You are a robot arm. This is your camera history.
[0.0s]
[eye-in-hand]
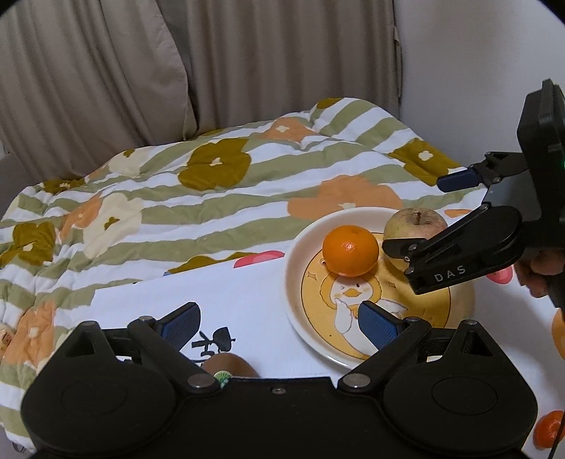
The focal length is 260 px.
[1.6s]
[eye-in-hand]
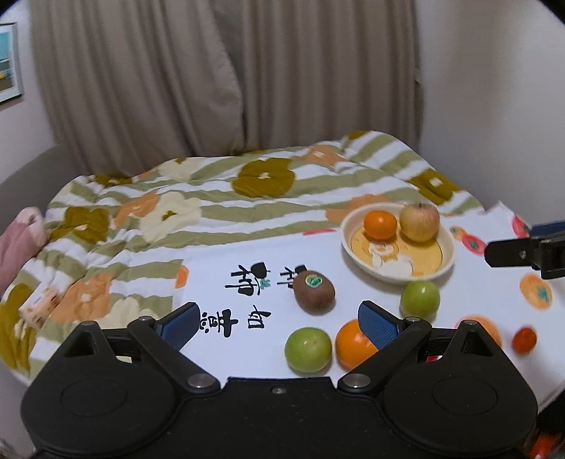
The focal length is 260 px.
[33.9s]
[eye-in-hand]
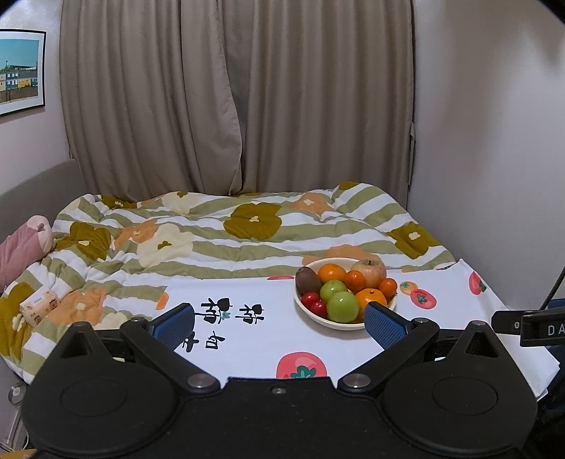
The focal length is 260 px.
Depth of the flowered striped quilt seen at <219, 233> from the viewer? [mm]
1097
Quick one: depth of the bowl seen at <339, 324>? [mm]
400
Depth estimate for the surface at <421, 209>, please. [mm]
1397
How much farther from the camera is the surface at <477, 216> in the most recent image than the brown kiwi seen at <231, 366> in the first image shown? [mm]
724
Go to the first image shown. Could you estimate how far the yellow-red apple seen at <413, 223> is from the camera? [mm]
235
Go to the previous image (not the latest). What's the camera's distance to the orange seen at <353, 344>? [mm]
253
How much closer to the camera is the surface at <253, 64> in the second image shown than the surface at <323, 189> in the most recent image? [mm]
503
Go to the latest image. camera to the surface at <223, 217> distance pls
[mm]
1220
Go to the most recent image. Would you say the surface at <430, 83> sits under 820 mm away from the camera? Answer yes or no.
No
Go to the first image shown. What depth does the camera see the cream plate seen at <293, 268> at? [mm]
270
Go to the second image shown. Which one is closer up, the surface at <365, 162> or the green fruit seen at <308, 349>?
green fruit seen at <308, 349>
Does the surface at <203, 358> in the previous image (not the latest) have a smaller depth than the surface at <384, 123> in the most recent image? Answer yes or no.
Yes
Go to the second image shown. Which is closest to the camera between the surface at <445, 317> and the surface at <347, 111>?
surface at <445, 317>
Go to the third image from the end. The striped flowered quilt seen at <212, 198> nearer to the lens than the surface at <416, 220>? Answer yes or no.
No
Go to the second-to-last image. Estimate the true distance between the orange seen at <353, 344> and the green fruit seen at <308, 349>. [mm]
47
